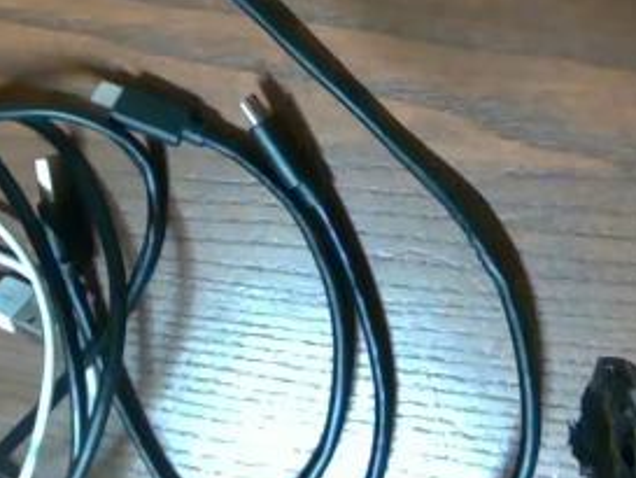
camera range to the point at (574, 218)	0.184 meters.
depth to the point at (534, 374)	0.191 meters.
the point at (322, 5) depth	0.186 meters.
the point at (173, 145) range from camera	0.198 meters.
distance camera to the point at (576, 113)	0.179 meters.
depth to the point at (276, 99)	0.194 meters.
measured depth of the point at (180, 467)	0.221 meters.
